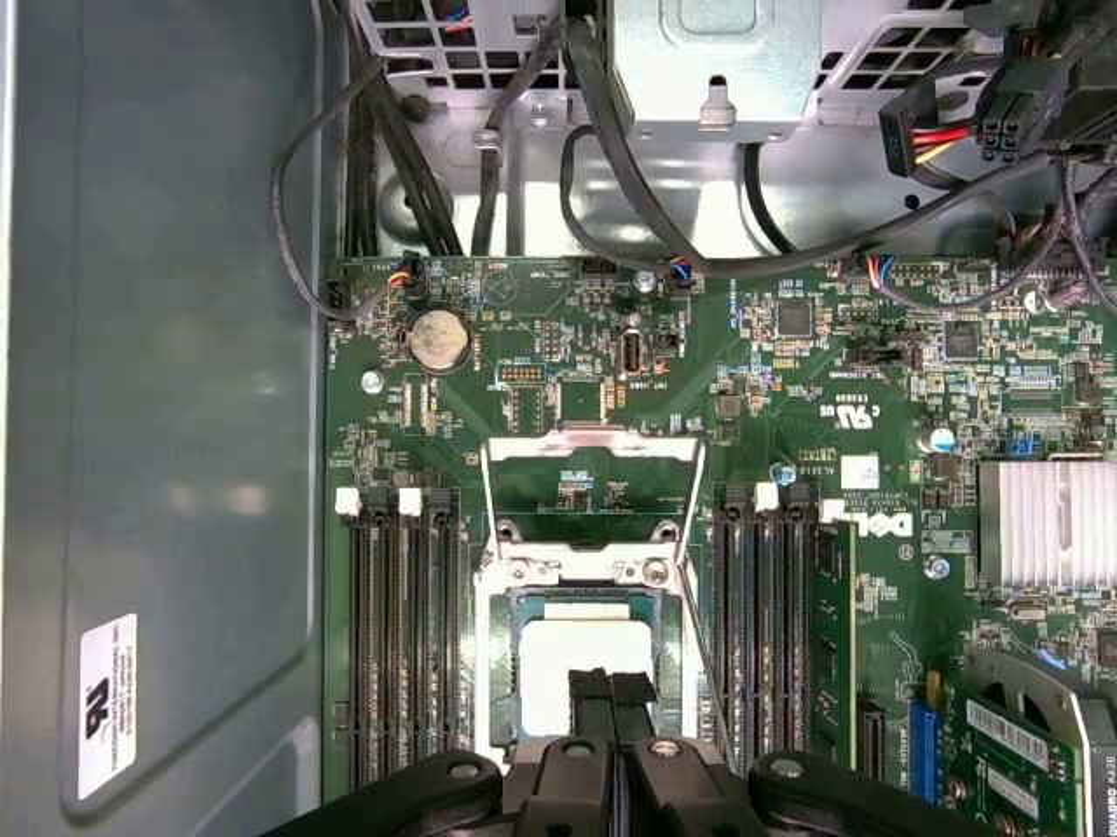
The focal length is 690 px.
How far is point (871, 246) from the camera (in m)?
0.228
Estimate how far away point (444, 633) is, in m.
0.235
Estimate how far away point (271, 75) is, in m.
0.199
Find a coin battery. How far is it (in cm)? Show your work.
Position in the image: (438, 340)
Edge pixels: (417, 318), (460, 361)
Size in the image = √((460 − 417)² + (361 − 318)²) = 61 px
Real size ≈ 2.1 cm
Depth = focal length × real size / size in the image = 690 × 2.1 / 61 = 23.8 cm
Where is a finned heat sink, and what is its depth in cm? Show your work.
Position in the image: (1048, 520)
Edge pixels: (1057, 462), (1057, 586)
Size in the image = 586 − 462 = 124 px
Real size ≈ 4.1 cm
Depth = focal length × real size / size in the image = 690 × 4.1 / 124 = 22.8 cm
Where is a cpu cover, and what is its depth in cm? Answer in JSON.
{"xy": [594, 447], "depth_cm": 23.6}
